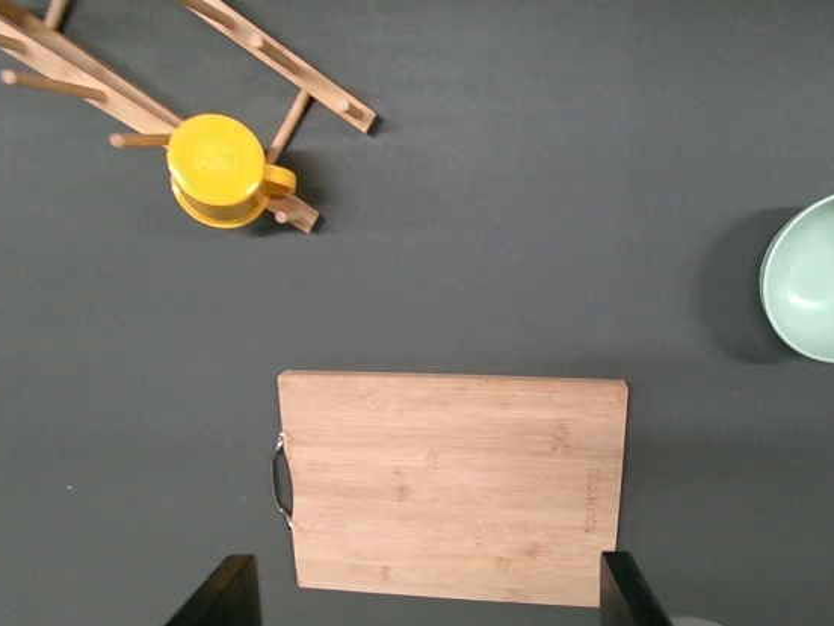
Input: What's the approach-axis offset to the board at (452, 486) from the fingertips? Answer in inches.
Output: 15.9in
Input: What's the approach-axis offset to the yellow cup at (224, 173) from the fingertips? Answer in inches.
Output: 10.9in
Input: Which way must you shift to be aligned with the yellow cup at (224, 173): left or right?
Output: Left
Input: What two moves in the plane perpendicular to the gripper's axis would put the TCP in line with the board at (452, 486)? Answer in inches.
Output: Left by 0.2in, down by 3.5in
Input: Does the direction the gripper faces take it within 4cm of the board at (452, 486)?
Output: No
